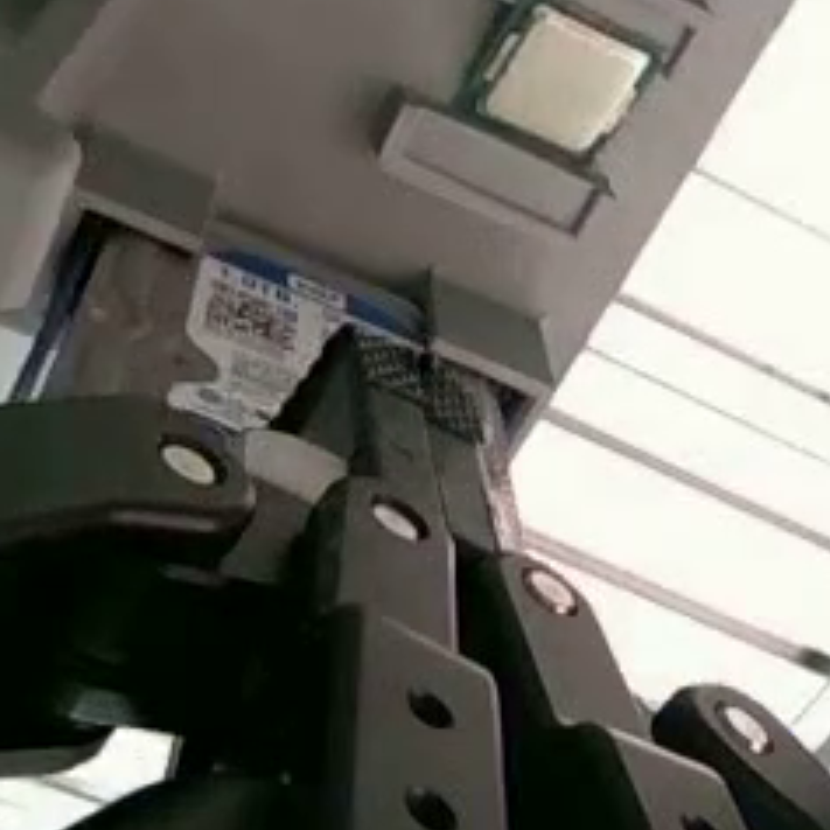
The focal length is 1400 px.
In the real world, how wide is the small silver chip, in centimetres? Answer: 3.5 centimeters
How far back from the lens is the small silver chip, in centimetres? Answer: 32.8 centimeters
